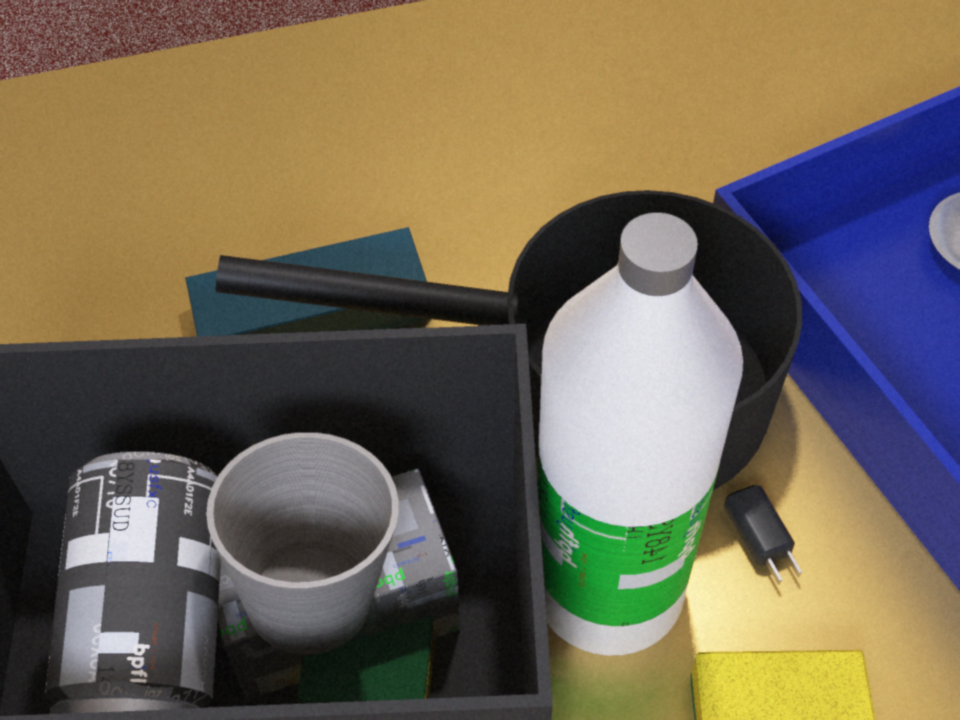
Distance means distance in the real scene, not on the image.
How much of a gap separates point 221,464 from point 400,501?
0.116 meters

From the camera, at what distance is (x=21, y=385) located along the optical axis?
71.3 centimetres

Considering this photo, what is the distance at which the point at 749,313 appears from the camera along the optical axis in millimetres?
872

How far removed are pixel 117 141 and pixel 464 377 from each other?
416 millimetres

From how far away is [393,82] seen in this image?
1.034 m

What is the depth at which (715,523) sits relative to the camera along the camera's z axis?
820mm

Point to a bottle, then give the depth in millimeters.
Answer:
(631, 440), 583 millimeters

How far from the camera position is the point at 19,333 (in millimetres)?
906

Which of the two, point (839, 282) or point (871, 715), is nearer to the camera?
point (871, 715)

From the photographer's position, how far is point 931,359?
2.890 feet

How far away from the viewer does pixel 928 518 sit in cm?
79.2

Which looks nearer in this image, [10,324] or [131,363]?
[131,363]

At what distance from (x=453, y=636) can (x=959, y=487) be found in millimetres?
291

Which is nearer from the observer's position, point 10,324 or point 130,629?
point 130,629

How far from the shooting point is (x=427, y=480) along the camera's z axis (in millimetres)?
811

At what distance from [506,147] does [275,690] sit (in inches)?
16.95

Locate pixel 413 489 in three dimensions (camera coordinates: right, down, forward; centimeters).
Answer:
(-3.6, 7.0, 74.4)

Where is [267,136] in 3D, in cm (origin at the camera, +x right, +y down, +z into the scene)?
(-15.5, -16.3, 100.4)
